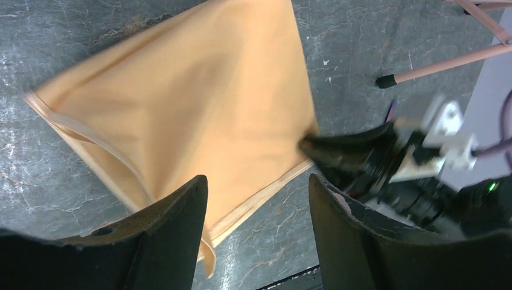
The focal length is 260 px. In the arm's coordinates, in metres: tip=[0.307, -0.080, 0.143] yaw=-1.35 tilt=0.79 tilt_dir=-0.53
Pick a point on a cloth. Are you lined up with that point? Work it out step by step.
Cloth: pixel (185, 105)
Going straight down, the gripper lands at: (181, 129)
Error right in the picture ≈ 0.007 m
Error up in the picture ≈ 0.022 m
Picture right, in the arm's axes = (cos(yaw), sin(yaw)) = (cos(-1.35), sin(-1.35)) = (0.219, -0.976)
Picture up, in the arm's axes = (-sin(yaw), cos(yaw)) = (0.976, 0.219)
Move = error right × picture right + error up × picture up = 0.007 × (0.219, -0.976) + 0.022 × (0.976, 0.219) = (0.023, -0.002) m
Target = tip + move = (0.307, -0.080) + (0.023, -0.002) = (0.330, -0.082) m
Distance to move = √(0.023² + (-0.002)²) = 0.023 m
Lined up (within 0.02 m)? 0.023 ≥ 0.02, so no
